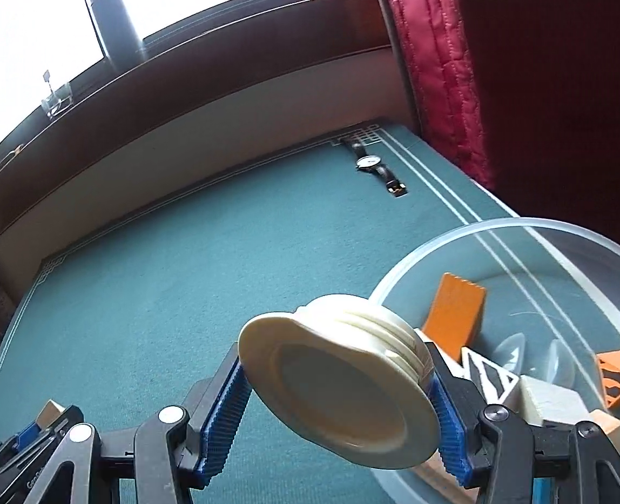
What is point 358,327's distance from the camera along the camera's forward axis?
3.22 inches

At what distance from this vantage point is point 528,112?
0.28 metres

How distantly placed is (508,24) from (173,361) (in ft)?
1.48

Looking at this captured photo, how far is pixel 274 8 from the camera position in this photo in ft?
1.36

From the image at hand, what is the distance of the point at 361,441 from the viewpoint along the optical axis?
0.09m

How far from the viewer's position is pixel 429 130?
437mm

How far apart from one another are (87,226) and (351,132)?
534 millimetres

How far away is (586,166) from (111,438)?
1.662 feet

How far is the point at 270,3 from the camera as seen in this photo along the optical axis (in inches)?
18.09

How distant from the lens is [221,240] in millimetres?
386

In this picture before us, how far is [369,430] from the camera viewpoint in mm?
88

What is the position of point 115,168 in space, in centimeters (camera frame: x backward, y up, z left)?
(-51.4, 15.1, 35.1)

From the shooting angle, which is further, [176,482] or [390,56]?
[390,56]

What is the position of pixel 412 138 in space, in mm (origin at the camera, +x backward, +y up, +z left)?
(-443, 164, -145)

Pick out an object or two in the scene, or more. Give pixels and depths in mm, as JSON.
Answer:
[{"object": "cream ridged disc", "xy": [340, 395], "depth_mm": 89}, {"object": "red curtain", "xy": [421, 17], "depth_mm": 304}, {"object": "black-and-white wedge", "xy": [489, 376], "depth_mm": 145}, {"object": "wristwatch", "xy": [378, 166], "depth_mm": 377}, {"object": "white block", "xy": [548, 403], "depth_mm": 119}]

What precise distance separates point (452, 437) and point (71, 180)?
68.0 cm

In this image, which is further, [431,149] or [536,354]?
[431,149]

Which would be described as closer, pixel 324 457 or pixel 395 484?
pixel 395 484
